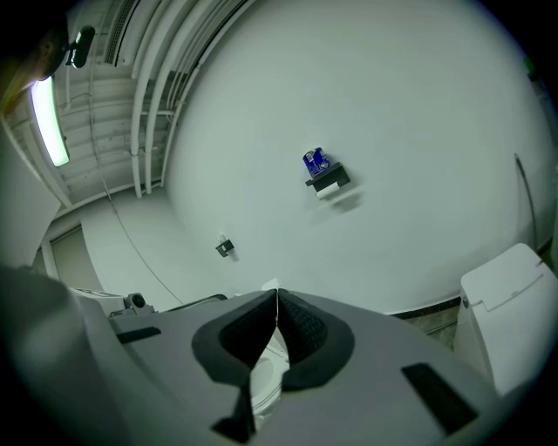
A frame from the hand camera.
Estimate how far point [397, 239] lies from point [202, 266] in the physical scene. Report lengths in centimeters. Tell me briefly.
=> Point [202, 266] and point [397, 239] are 236.8 cm apart.
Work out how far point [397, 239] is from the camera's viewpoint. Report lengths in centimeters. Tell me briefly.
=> In camera coordinates, point [397, 239] has a depth of 51.1 cm.
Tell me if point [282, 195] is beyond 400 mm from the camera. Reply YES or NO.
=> YES
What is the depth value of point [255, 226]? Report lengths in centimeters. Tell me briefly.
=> Along the camera's viewing axis, point [255, 226] is 97.4 cm out.
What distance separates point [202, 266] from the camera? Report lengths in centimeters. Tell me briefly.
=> The distance from the camera to point [202, 266] is 190.1 cm.
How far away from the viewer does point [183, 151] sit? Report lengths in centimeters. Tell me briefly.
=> The distance from the camera to point [183, 151] is 116.3 cm.
